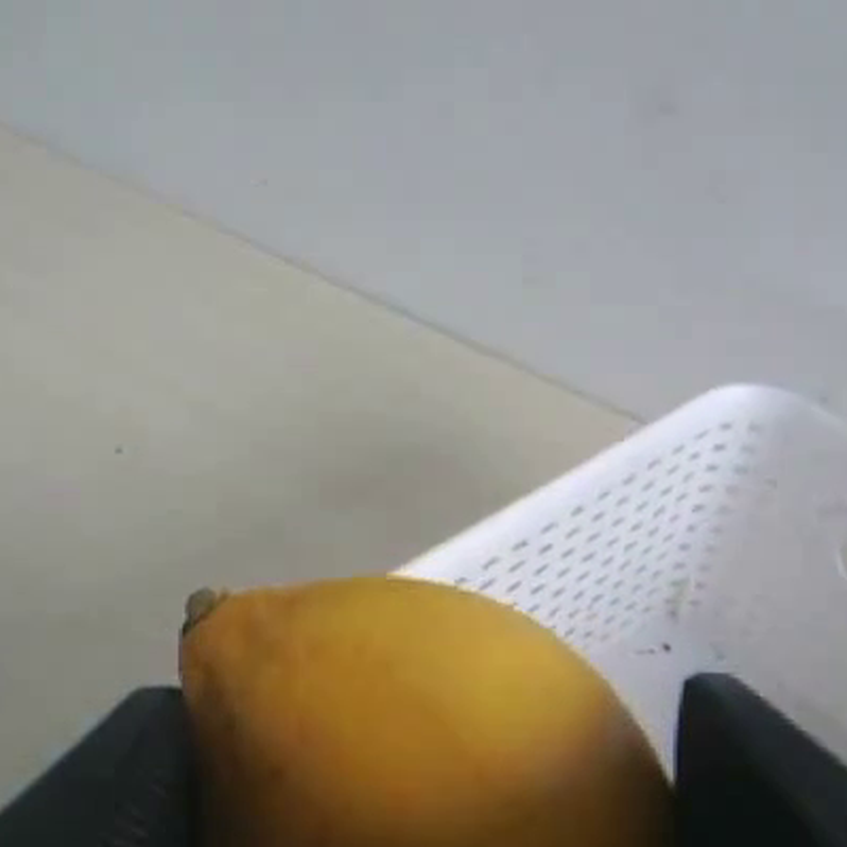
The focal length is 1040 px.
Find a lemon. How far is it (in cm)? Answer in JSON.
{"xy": [421, 744], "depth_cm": 9.9}
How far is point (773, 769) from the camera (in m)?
0.092
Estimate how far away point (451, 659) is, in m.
0.106
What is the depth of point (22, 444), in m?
0.379
